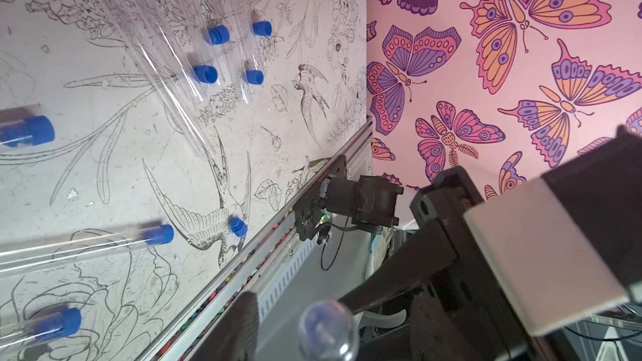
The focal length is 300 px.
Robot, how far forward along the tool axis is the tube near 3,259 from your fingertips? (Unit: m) Around 0.064 metres.
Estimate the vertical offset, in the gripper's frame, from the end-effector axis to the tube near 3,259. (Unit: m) Down 0.049 metres.
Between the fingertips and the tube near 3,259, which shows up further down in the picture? The fingertips.
